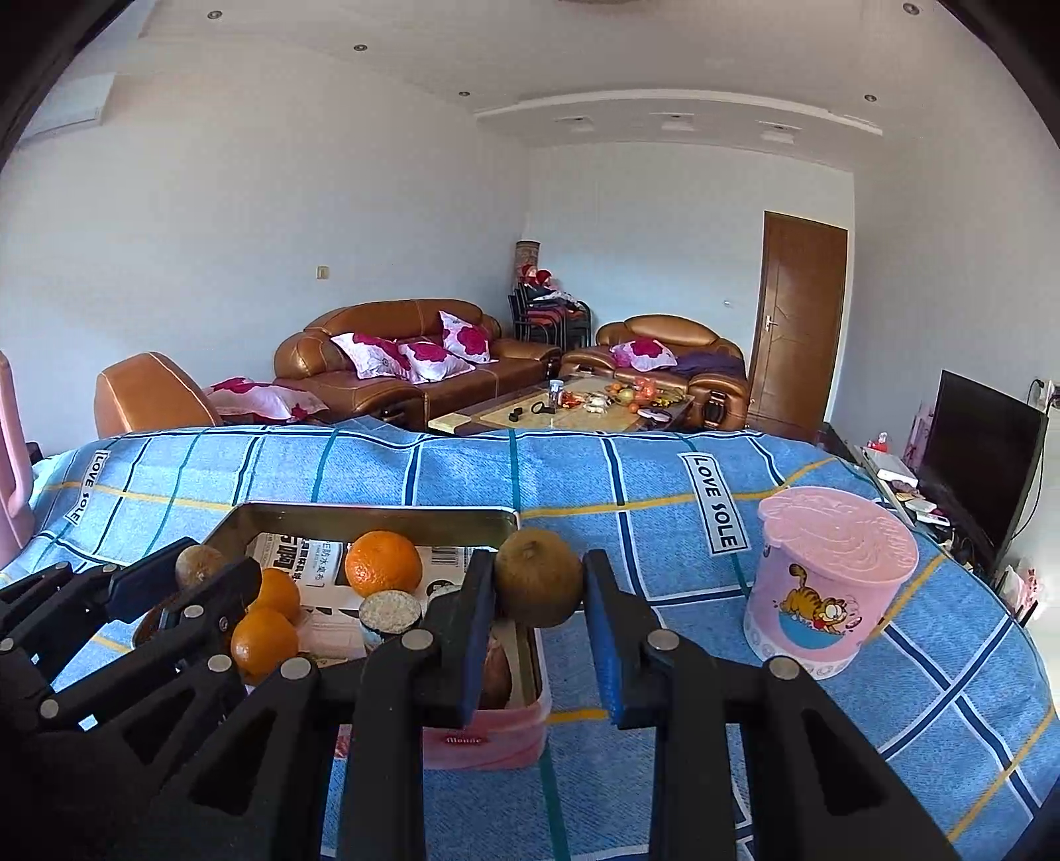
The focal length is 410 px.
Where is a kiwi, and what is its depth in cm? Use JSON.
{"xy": [538, 581], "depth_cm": 10.5}
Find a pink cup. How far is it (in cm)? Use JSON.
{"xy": [837, 557], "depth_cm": 15.4}
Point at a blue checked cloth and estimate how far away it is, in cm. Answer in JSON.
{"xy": [561, 479], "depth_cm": 30.6}
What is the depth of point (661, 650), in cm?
7.2
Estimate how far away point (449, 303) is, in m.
3.15
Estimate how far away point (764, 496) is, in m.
0.31
